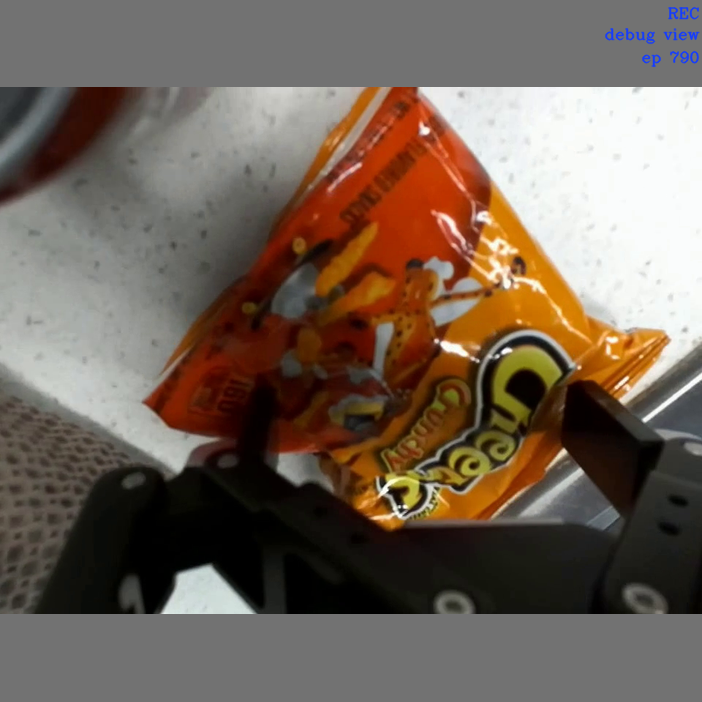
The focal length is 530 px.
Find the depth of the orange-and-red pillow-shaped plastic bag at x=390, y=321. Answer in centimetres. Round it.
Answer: 14
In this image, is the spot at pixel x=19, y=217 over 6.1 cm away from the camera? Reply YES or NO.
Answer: YES
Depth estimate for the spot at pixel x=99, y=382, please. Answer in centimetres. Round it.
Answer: 17
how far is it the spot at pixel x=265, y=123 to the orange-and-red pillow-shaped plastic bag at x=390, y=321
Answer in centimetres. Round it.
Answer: 6
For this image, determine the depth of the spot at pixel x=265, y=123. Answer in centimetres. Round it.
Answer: 14
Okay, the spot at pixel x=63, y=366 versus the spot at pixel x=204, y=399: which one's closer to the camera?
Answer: spot at pixel x=204, y=399
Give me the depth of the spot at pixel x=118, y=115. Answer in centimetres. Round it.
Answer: 14
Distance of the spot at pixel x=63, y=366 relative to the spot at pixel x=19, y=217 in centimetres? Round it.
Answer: 5
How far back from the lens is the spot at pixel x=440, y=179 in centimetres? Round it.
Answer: 13
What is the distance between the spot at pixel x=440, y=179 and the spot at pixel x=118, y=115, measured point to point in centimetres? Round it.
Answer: 9
